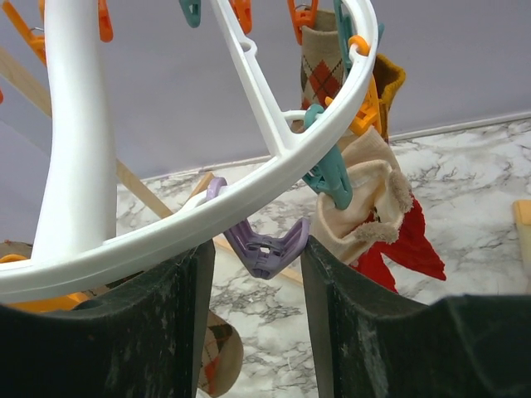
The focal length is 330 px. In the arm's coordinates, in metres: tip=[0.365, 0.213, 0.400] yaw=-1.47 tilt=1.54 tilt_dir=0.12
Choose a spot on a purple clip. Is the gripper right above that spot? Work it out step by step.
Purple clip: pixel (275, 253)
Where the gripper would land: (255, 244)
Error right in the image ≈ 0.009 m
Error up in the image ≈ -0.007 m
Image right, in the arm's axes = (cos(yaw), sin(yaw)) = (cos(-1.47), sin(-1.47)) = (0.101, -0.995)
Image up, in the arm's axes = (-sin(yaw), cos(yaw)) = (0.995, 0.101)
Move = error right × image right + error up × image up = 0.009 × (0.101, -0.995) + (-0.007) × (0.995, 0.101) = (-0.006, -0.010) m
New position = tip + move = (0.365, 0.213) + (-0.006, -0.010) = (0.359, 0.203) m
Distance to move = √((-0.006)² + (-0.010)²) = 0.012 m
Lined up (within 0.02 m)? 0.012 < 0.02, so yes
